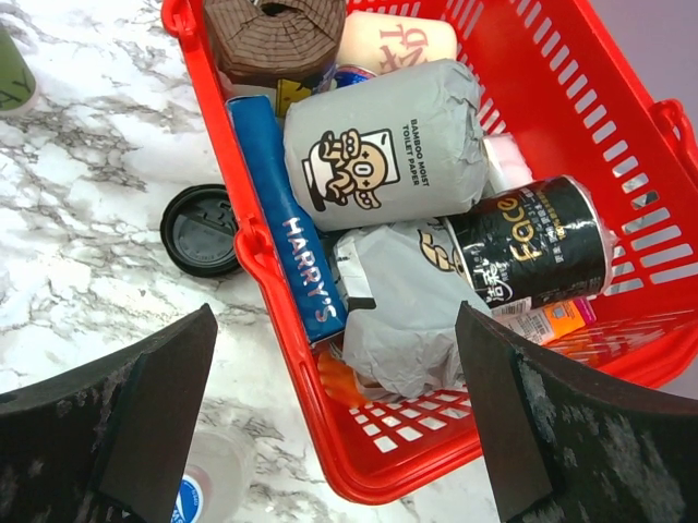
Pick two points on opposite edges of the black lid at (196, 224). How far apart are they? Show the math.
Actual size ≈ 9.5 cm
Endpoints: (186, 190), (213, 276)
Size in the image = √((213 - 186)² + (276 - 190)²) = 90 px
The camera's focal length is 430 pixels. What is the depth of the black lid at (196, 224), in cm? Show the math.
Depth = focal length × actual size / size in the image = 430 × 9.5 / 90 = 45.4 cm
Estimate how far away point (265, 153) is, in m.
0.310
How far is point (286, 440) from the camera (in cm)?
42.3
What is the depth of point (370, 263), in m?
0.300
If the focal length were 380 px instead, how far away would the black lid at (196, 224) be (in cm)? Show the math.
Depth = focal length × actual size / size in the image = 380 × 9.5 / 90 = 40.1 cm
